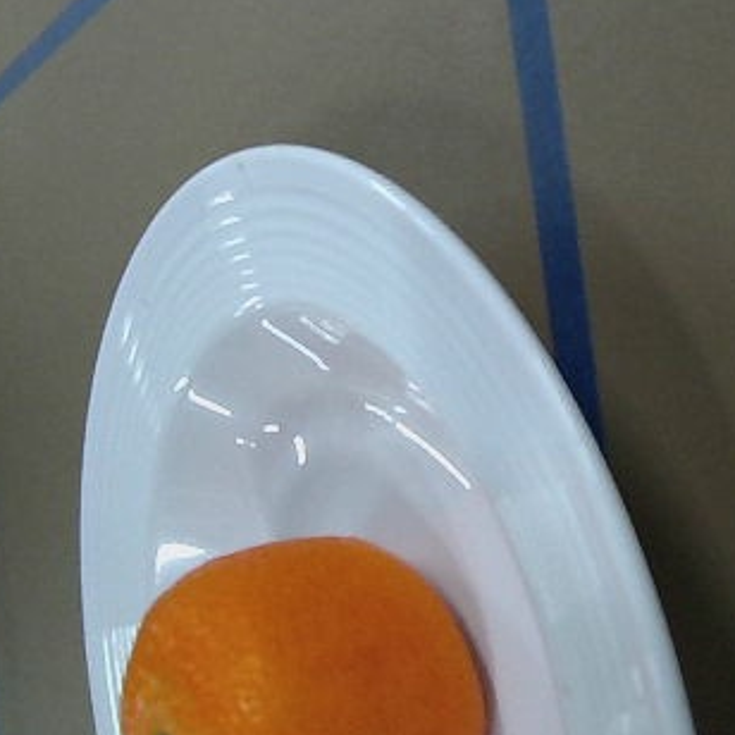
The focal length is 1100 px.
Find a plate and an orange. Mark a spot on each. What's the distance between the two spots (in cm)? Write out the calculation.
Plate: at (318, 371), depth: about 22.7 cm
Orange: at (301, 707), depth: about 17.9 cm
Gap in the image plane: about 5.3 cm
Depth gap = 22.7 - 17.9 = 4.8 cm
Distance = sqrt(gap in the image plane^2 + depth gap^2) = sqrt(5.3^2 + 4.8^2) = 7.2 cm
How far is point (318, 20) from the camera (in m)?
0.256
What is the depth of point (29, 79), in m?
0.403
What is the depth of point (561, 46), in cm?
19.7
